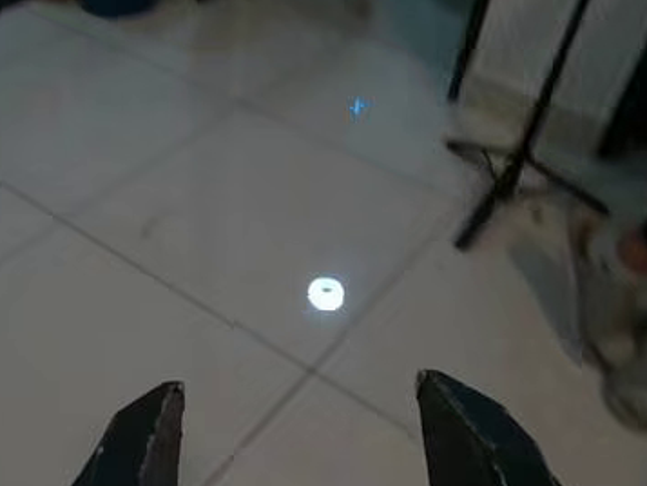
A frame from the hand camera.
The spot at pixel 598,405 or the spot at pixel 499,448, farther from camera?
the spot at pixel 598,405

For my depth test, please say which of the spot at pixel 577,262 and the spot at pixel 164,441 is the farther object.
the spot at pixel 577,262

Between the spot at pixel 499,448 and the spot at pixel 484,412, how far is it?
around 0.008 m

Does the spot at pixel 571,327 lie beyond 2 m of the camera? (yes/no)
no

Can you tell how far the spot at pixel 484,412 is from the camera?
around 0.094 m

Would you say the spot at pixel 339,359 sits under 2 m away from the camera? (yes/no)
yes

